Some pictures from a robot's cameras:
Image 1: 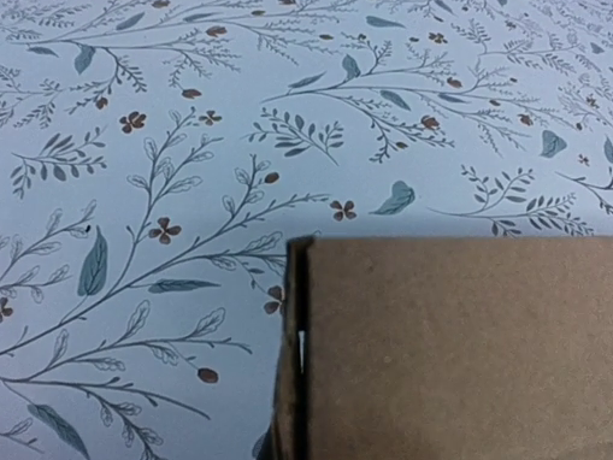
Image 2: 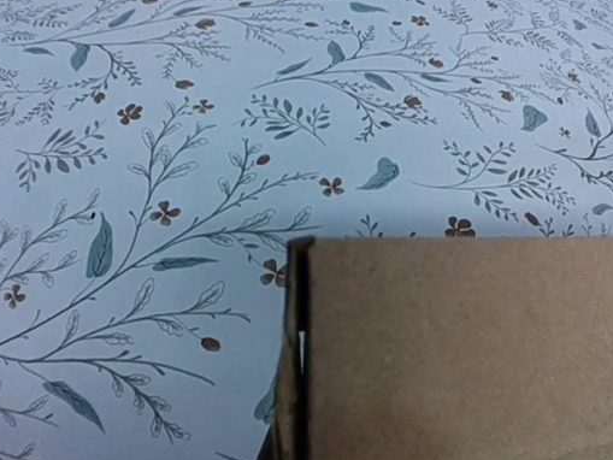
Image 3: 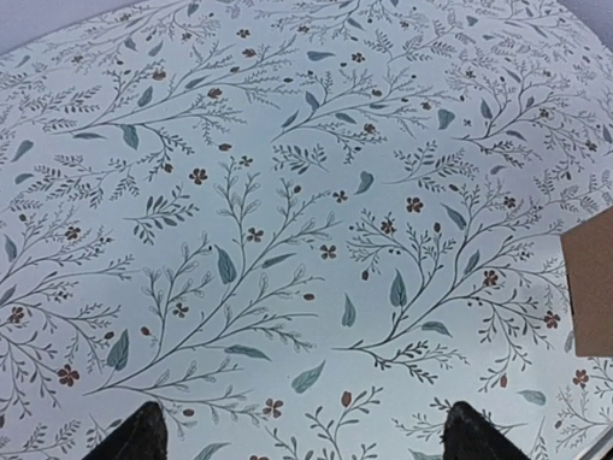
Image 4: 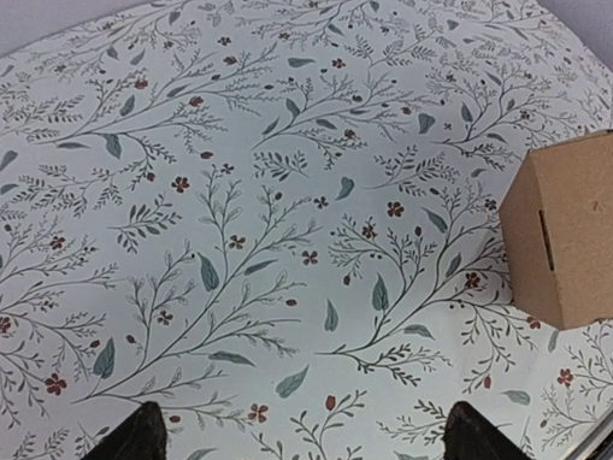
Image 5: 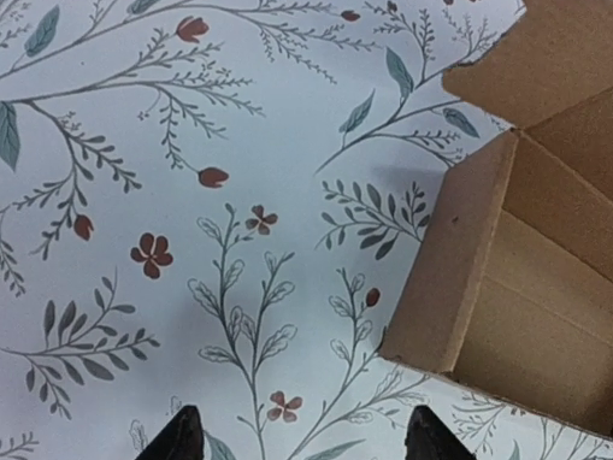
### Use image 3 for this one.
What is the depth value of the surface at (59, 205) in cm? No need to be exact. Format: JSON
{"result_cm": 34}

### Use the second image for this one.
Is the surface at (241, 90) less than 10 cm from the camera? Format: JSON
{"result": false}

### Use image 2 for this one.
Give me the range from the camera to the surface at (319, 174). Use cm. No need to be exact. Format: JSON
{"result_cm": 21}

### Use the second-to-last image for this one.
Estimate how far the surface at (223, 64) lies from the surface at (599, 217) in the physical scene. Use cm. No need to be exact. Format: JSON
{"result_cm": 41}

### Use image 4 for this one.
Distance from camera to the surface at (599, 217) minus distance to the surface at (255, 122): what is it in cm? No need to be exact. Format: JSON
{"result_cm": -24}

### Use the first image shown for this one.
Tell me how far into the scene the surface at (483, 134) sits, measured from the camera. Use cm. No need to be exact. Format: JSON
{"result_cm": 23}

